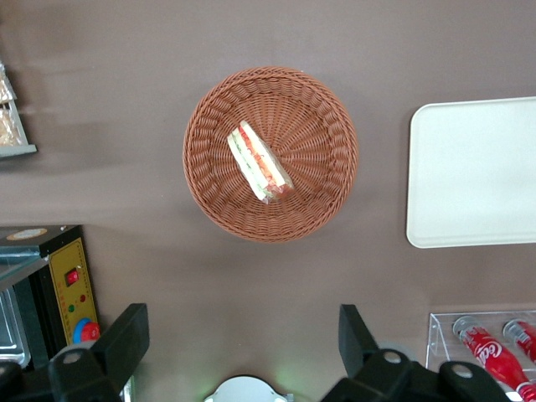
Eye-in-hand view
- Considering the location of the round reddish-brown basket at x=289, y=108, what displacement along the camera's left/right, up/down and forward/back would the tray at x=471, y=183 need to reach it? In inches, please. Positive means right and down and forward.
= -13.3, -5.0, -1.3
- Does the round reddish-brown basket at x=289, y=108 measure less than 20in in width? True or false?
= true
